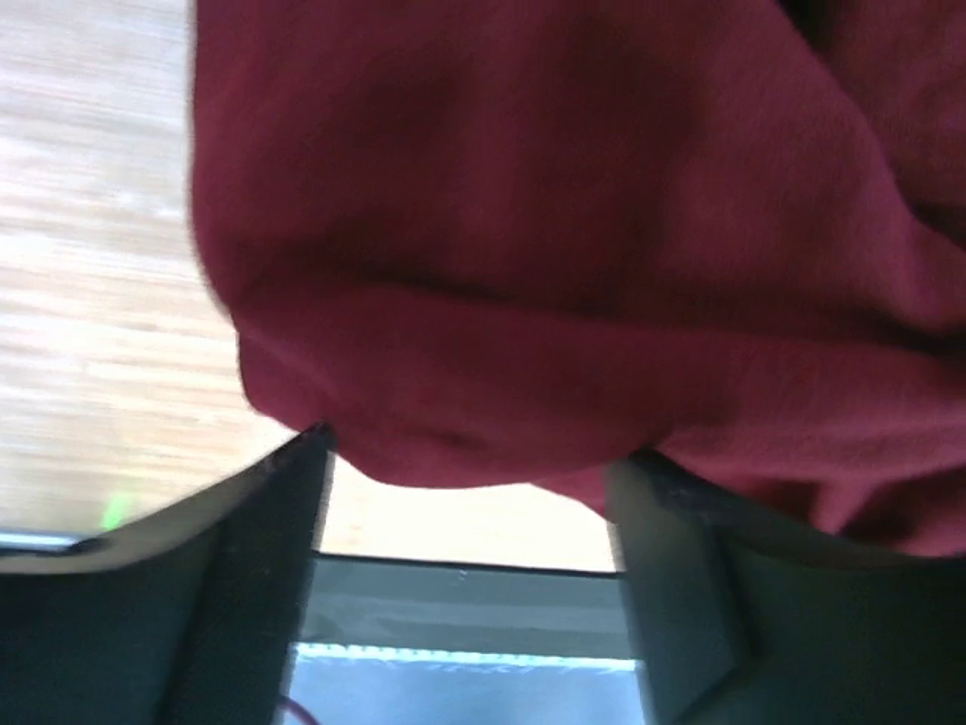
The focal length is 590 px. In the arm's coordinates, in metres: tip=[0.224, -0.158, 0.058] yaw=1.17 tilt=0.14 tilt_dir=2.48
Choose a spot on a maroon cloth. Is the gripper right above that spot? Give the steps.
Maroon cloth: at (574, 227)
Where the gripper would land: (471, 438)
Error right in the image ≈ 0.022 m
Error up in the image ≈ 0.050 m
Image right, in the arm's axes = (cos(yaw), sin(yaw)) = (cos(1.17), sin(1.17)) = (0.390, 0.921)
Image up, in the arm's axes = (-sin(yaw), cos(yaw)) = (-0.921, 0.390)
Move = error right × image right + error up × image up = 0.022 × (0.390, 0.921) + 0.050 × (-0.921, 0.390) = (-0.037, 0.040) m
New position = tip + move = (0.224, -0.158) + (-0.037, 0.040) = (0.187, -0.118) m
Length of the move = √((-0.037)² + 0.040²) = 0.054 m
Lined up (within 0.02 m)? 0.054 ≥ 0.02, so no
